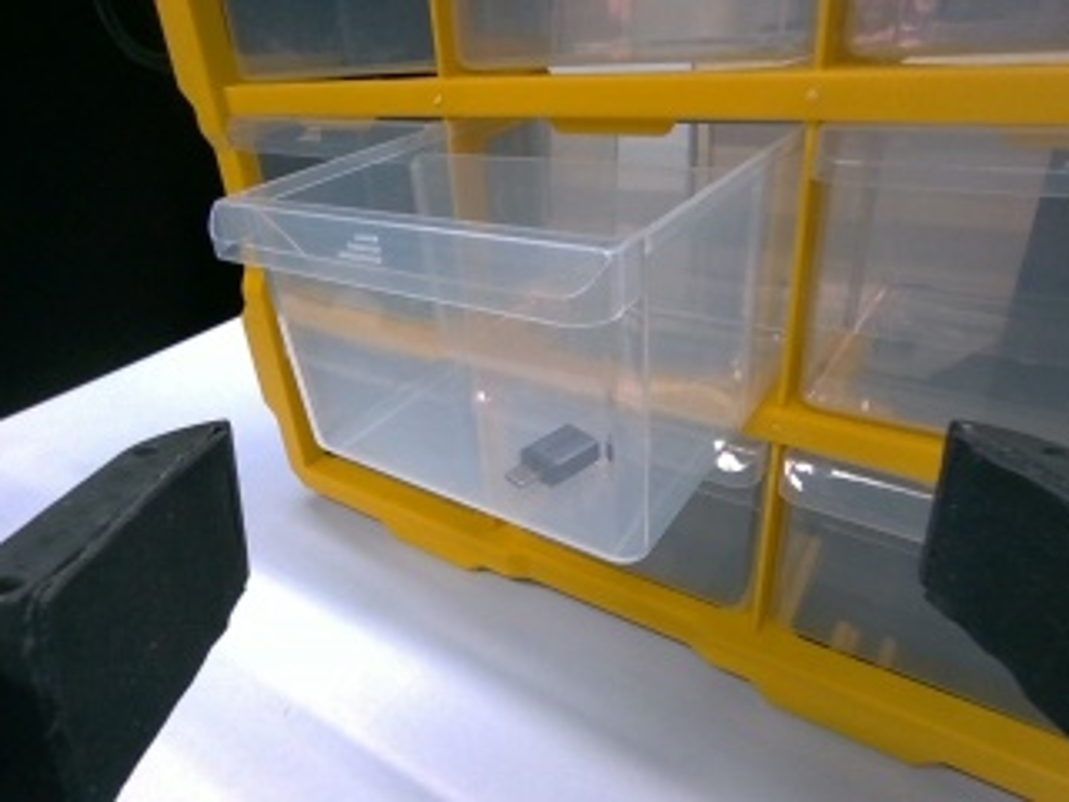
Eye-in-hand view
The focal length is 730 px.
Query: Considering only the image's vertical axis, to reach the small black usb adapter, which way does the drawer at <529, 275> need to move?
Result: down
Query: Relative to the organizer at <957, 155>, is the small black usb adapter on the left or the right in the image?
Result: left
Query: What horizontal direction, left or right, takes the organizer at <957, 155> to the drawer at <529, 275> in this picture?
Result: left
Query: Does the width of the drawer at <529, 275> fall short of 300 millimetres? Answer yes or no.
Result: yes
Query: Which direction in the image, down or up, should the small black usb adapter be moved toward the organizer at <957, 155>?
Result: up
